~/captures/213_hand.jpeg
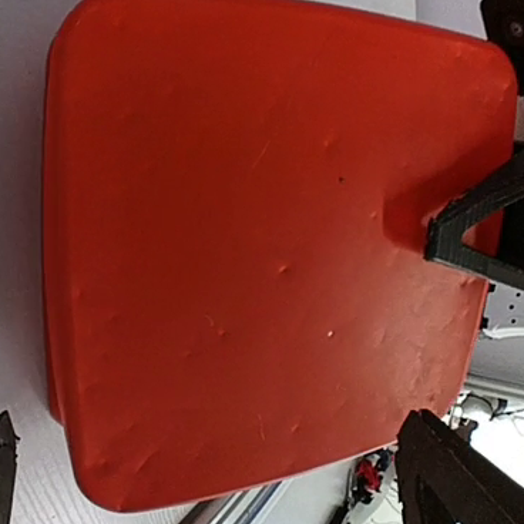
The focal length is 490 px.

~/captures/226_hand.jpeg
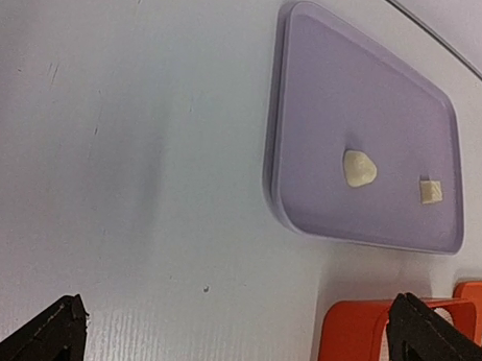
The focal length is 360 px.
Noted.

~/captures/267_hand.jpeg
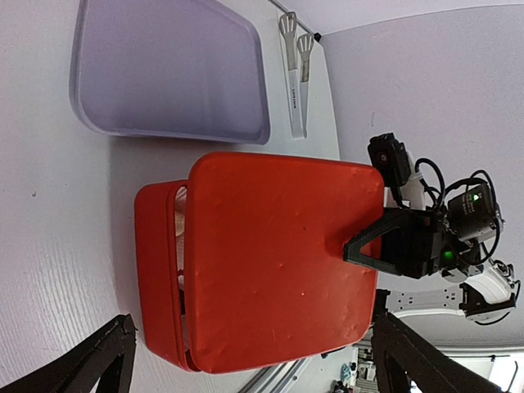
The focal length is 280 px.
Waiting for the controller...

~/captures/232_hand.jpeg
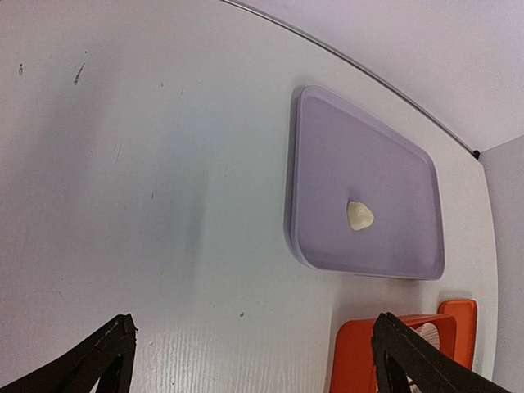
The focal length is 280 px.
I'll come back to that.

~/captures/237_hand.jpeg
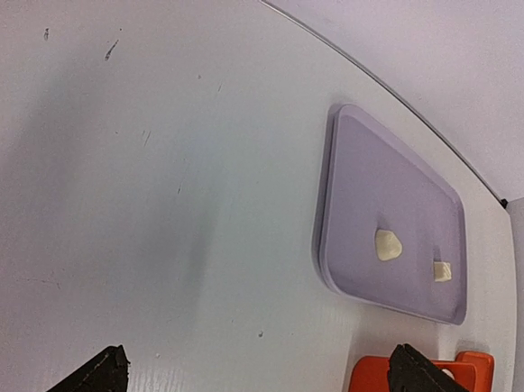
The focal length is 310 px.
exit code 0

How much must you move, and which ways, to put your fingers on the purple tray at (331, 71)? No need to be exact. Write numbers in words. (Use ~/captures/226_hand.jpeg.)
right nine centimetres, up one centimetre, forward twenty-six centimetres
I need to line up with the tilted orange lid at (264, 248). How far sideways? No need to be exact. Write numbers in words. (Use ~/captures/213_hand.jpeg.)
right two centimetres
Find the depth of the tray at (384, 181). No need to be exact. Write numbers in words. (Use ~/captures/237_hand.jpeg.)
thirty-five centimetres
